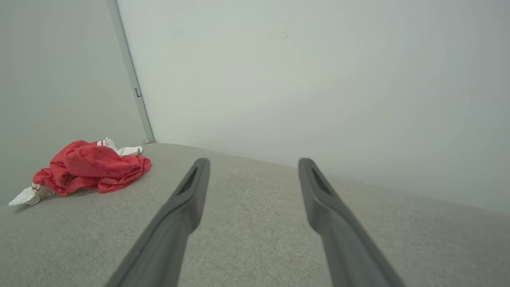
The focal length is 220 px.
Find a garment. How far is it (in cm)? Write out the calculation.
Pixel: (87, 168)
Edges: (73, 142), (80, 189)
Apparent size = sqrt((80 - 73)**2 + (189 - 142)**2) = 48 px
Physical size ~ 8.6 cm
Distance = focal length * physical size / apparent size = 220 * 8.6 / 48 = 39.4 cm
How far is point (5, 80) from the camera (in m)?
0.602
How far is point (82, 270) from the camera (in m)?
0.252
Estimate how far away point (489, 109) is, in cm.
39.5
